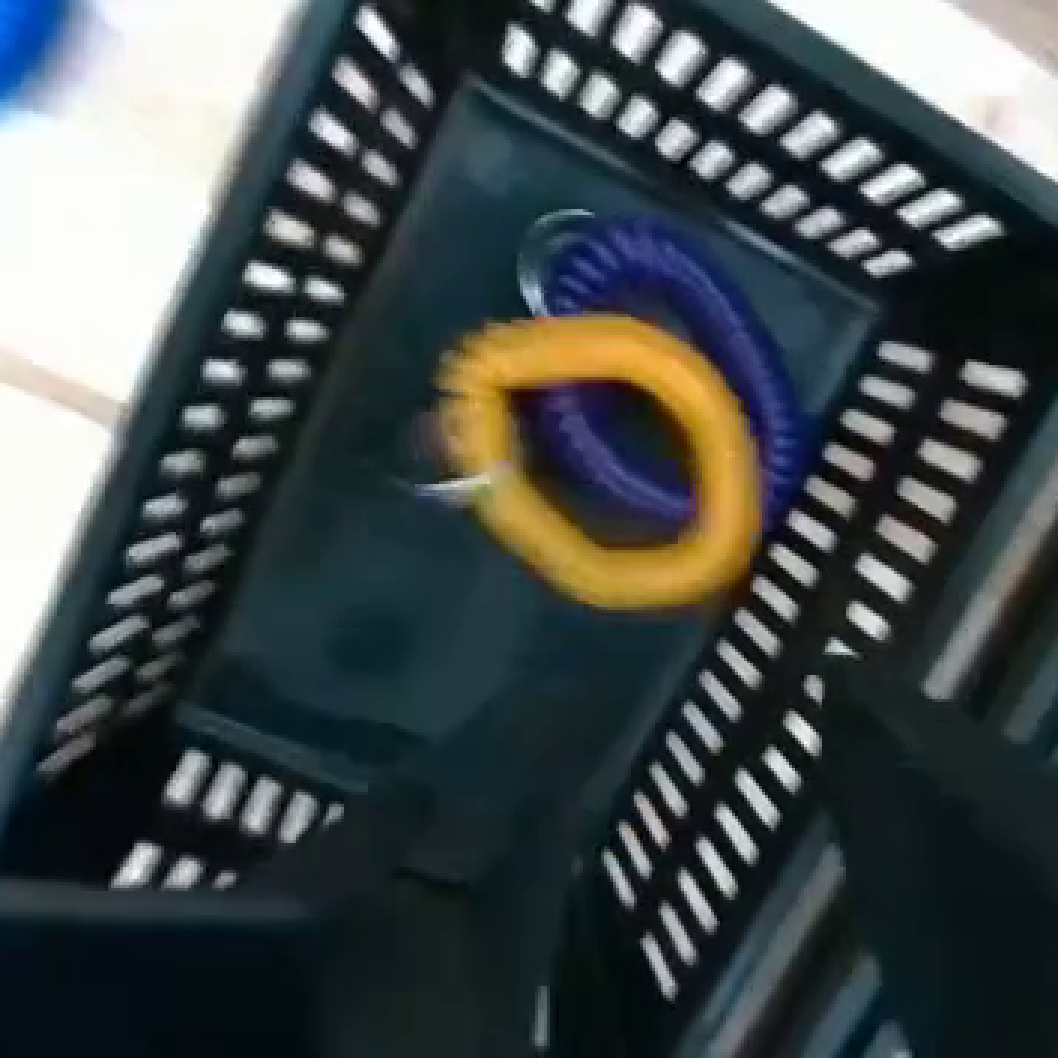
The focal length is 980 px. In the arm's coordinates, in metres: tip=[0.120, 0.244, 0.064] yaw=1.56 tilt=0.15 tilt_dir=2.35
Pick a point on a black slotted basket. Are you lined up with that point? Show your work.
Black slotted basket: at (551, 491)
Spot straight below the gripper: (625, 533)
Offset right in the picture ~ -0.013 m
Offset up in the picture ~ 0.008 m
Picture right, in the arm's axes = (cos(yaw), sin(yaw)) = (cos(1.56), sin(1.56)) = (0.011, 1.000)
Picture up, in the arm's axes = (-sin(yaw), cos(yaw)) = (-1.000, 0.011)
Move = offset right * picture right + offset up * picture up = -0.013 * (0.011, 1.000) + 0.008 * (-1.000, 0.011) = (-0.008, -0.013) m
Target = tip + move = (0.120, 0.244) + (-0.008, -0.013) = (0.112, 0.231) m
Length of the move = sqrt((-0.008)**2 + (-0.013)**2) = 0.015 m
Lined up (within 0.02 m)? 0.015 < 0.02, so yes
